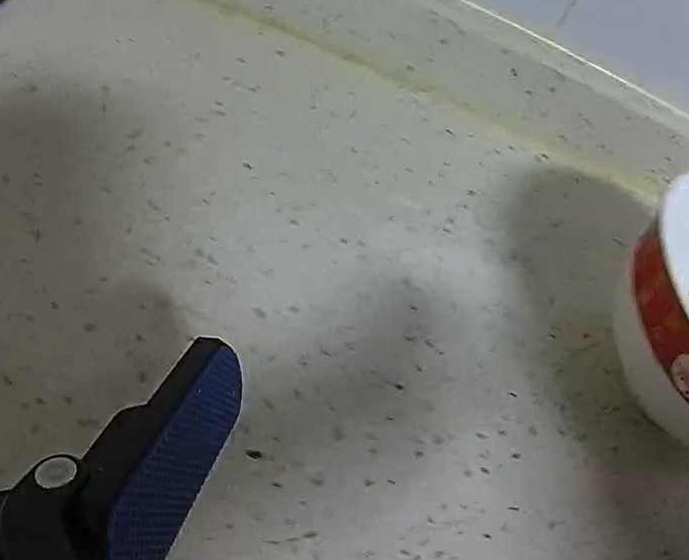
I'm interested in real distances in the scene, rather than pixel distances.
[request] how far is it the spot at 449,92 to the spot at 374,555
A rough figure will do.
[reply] approximately 18 centimetres
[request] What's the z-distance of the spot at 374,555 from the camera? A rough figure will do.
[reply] approximately 14 centimetres
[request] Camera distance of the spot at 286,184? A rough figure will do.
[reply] approximately 19 centimetres
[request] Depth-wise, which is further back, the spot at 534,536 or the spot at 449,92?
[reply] the spot at 449,92
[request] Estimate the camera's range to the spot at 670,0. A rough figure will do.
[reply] approximately 21 centimetres
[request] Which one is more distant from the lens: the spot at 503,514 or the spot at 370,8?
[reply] the spot at 370,8
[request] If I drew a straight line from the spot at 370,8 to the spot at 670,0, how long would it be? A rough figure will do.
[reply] approximately 12 centimetres
